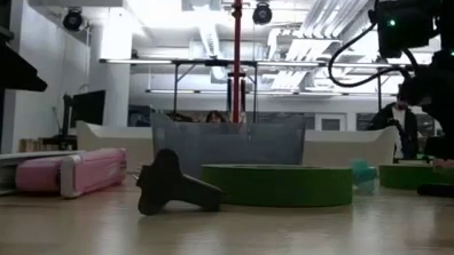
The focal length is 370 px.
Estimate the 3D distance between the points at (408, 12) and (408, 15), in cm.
0.6
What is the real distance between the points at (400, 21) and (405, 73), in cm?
6.8
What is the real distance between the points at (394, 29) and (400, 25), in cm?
0.8
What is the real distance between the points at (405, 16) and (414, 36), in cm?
2.7
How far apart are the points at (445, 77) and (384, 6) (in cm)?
15.9
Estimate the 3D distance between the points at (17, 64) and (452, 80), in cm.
44.7
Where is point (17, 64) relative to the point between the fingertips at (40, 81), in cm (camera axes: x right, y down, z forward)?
-0.4, -1.4, -3.6
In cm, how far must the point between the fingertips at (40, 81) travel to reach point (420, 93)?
41.9
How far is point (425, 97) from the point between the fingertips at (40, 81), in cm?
42.2
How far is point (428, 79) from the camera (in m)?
0.405
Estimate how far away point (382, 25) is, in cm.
48.7
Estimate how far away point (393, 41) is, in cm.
48.8
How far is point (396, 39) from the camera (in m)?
0.485
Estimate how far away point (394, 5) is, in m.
0.501
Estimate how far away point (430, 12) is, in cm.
47.5
